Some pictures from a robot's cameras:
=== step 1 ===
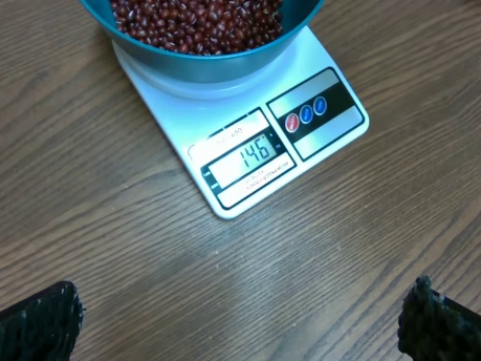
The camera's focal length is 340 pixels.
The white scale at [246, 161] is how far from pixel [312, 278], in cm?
10.5 centimetres

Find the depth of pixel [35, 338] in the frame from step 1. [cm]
7.8 centimetres

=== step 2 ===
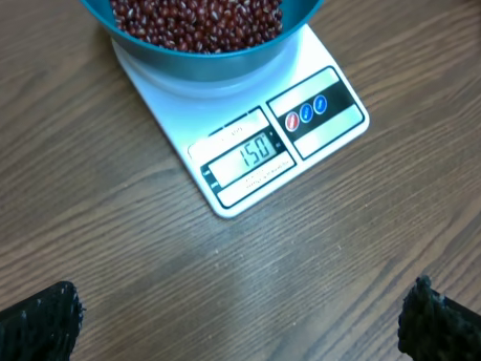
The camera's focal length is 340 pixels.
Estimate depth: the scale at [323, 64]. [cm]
28.3 centimetres

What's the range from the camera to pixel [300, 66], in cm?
28.0 centimetres

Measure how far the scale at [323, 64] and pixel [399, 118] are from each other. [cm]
8.5 centimetres

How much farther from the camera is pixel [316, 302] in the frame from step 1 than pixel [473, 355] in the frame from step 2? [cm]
19.2 centimetres

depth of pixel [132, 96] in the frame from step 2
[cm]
28.6 centimetres

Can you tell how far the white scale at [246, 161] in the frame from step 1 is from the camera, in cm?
26.3 centimetres

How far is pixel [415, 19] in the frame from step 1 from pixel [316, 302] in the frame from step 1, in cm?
28.6 centimetres

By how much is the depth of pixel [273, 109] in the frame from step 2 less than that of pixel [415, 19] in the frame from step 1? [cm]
5.9 centimetres

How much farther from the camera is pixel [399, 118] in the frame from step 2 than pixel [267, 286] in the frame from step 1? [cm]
4.1 centimetres

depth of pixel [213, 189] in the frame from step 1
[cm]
25.7 centimetres

